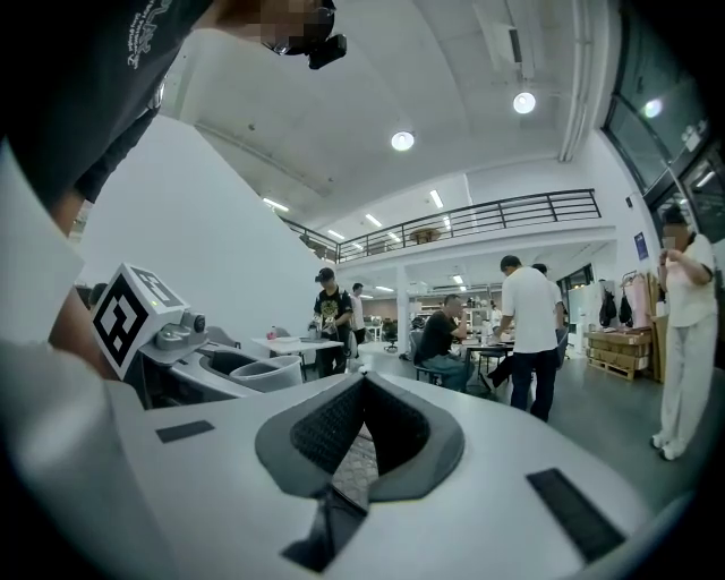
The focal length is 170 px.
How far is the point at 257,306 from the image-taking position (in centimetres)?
230.7

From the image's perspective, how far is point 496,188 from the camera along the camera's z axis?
333.7 cm

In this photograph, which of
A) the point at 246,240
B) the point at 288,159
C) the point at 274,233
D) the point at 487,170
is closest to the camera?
the point at 246,240

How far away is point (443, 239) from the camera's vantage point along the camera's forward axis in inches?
144.96

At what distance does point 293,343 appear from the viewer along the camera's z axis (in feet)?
4.652

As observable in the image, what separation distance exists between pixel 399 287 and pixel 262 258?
306.9 cm

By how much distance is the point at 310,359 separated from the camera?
2.894 m

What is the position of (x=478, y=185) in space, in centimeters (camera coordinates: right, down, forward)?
(304.1, -278.0, 365.8)

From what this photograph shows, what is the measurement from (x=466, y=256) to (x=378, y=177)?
3.710 m

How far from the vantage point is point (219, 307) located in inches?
71.80

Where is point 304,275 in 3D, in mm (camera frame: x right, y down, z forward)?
(-1144, -257, 3143)

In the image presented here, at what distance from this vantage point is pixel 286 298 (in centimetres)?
275.0

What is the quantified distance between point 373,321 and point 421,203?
536.8 cm

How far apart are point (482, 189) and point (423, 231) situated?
197.9cm

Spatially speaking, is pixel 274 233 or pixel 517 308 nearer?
pixel 517 308

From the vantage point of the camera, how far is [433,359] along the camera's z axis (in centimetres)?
173.2

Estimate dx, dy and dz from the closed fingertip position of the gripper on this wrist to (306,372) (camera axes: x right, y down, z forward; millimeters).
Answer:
(-973, 1346, 2544)

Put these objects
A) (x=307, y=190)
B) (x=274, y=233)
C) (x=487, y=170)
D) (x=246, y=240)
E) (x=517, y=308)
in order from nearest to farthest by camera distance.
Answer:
1. (x=517, y=308)
2. (x=246, y=240)
3. (x=274, y=233)
4. (x=487, y=170)
5. (x=307, y=190)

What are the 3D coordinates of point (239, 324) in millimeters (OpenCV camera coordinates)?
(-1721, 486, 2036)

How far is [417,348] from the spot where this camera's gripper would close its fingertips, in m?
2.015

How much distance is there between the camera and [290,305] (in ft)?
9.233

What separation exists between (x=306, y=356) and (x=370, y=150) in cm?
574.9

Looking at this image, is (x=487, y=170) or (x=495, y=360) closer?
(x=495, y=360)

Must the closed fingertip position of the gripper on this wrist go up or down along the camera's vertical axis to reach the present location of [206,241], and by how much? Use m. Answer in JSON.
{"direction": "up", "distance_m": 0.673}

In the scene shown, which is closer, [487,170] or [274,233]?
[274,233]

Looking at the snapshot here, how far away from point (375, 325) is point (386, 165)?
6280mm

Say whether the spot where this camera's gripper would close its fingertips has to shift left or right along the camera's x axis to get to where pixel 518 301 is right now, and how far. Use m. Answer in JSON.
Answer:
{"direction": "right", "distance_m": 1.203}
